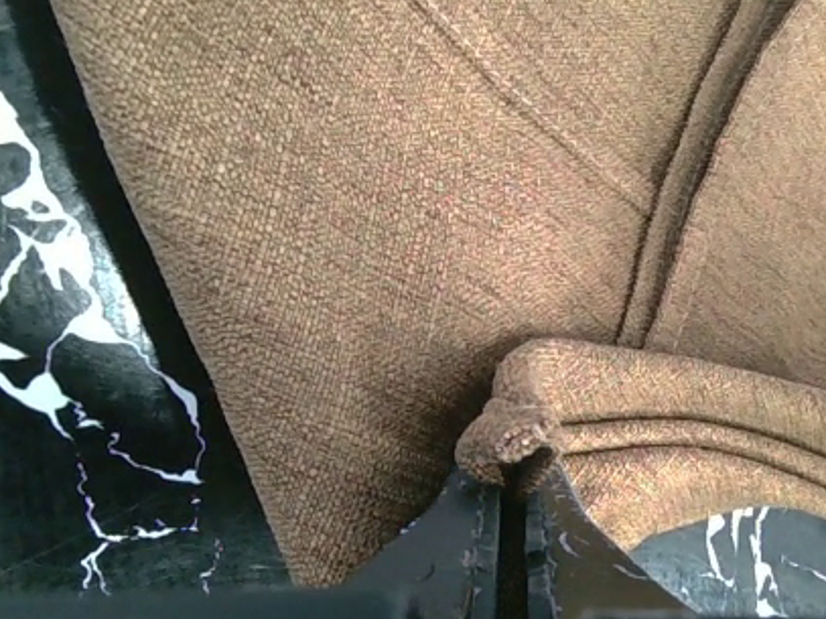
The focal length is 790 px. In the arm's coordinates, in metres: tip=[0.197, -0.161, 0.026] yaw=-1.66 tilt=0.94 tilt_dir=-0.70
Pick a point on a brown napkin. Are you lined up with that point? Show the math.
Brown napkin: at (435, 122)
Where the gripper would land if lowered straight down: (473, 450)
Error right in the image ≈ -0.010 m
Error up in the image ≈ 0.063 m
Image right, in the arm's axes = (cos(yaw), sin(yaw)) = (cos(-1.66), sin(-1.66)) = (-0.089, -0.996)
Image up, in the arm's axes = (-sin(yaw), cos(yaw)) = (0.996, -0.089)
Move = error right × image right + error up × image up = -0.010 × (-0.089, -0.996) + 0.063 × (0.996, -0.089) = (0.064, 0.004) m
Target = tip + move = (0.197, -0.161) + (0.064, 0.004) = (0.261, -0.157) m
Length of the move = √(0.064² + 0.004²) = 0.064 m
Lined up (within 0.02 m)? 0.064 ≥ 0.02, so no
